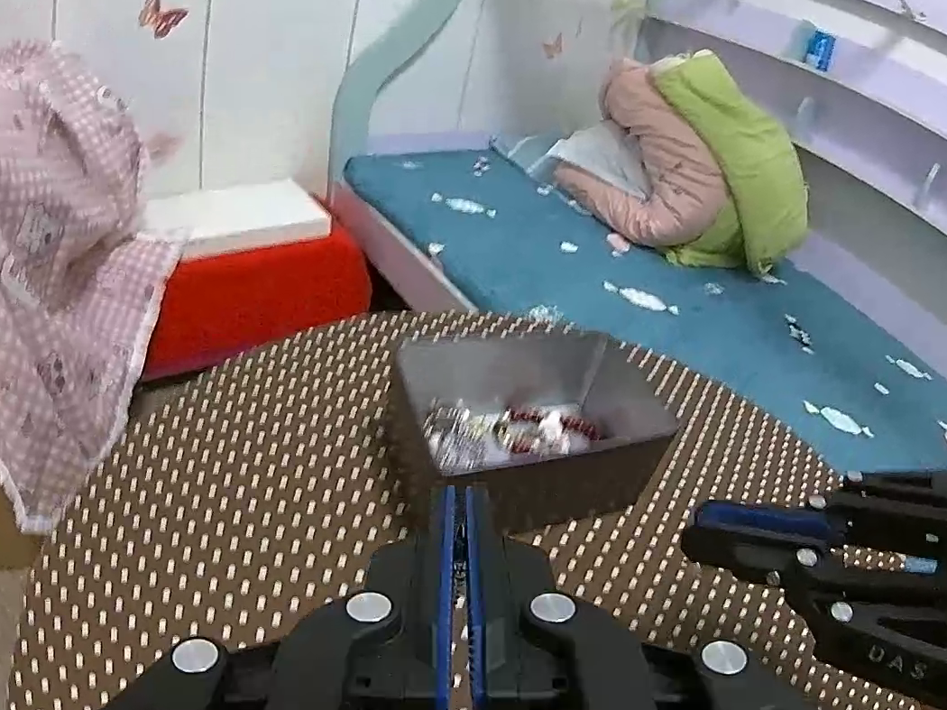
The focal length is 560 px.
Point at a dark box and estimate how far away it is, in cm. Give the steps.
Position in the image: (584, 370)
Endpoints: (527, 334), (540, 527)
Apparent span = sqrt((540 - 527)**2 + (527 - 334)**2) = 193 px
Real span ~ 11.6 cm
Depth = focal length * real span / apparent span = 560 * 11.6 / 193 = 33.7 cm
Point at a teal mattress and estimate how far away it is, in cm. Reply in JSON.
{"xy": [514, 244], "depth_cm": 124.5}
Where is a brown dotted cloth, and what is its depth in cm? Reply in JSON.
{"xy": [239, 509], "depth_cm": 27.8}
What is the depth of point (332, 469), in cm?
31.4
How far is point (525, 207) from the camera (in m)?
1.44
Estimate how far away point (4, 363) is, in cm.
54.9
